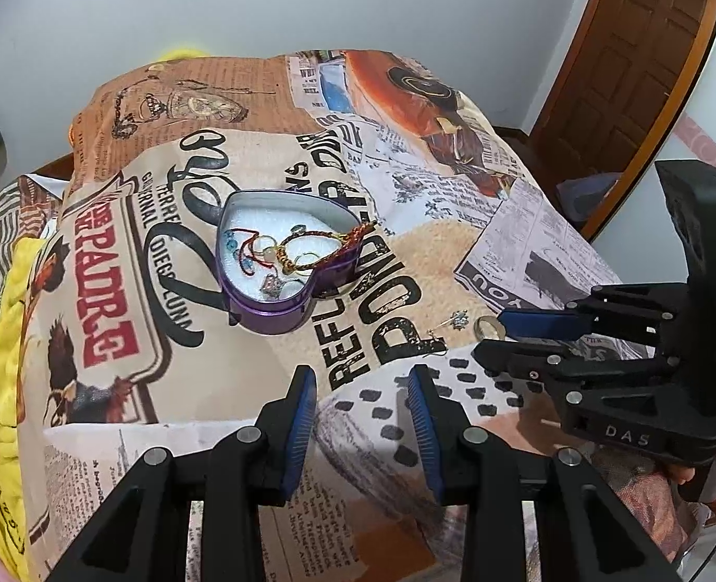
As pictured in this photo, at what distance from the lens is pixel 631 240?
88.0 cm

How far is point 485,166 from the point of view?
48.7 cm

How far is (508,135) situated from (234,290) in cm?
227.5

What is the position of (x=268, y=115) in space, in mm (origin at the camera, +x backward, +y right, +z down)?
(-413, -134, -260)

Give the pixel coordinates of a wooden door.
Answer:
(624, 63)

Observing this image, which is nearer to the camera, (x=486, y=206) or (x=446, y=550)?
(x=446, y=550)

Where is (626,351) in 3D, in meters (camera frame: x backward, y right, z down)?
(-0.191, 0.220, 0.049)

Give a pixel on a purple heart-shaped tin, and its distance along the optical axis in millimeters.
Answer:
[280,318], 181 millimeters

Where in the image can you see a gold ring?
(488, 327)

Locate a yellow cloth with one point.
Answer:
[3, 355]

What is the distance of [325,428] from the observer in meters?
0.143

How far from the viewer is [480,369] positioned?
0.534 ft

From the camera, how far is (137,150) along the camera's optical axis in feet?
0.965

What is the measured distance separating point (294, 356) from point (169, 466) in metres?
0.120

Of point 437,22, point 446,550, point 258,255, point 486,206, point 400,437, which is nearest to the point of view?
point 446,550

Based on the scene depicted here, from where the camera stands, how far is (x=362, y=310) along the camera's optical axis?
0.198 meters

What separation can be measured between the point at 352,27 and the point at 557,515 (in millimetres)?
1488

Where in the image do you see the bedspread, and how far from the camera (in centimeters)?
[165,365], 15.5 centimeters

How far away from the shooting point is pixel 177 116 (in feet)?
1.153

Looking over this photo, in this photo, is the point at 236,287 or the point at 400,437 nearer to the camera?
the point at 400,437

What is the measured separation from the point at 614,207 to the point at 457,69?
1049mm

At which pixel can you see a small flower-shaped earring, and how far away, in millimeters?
(458, 318), 182 millimeters

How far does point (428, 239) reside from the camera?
0.227 meters
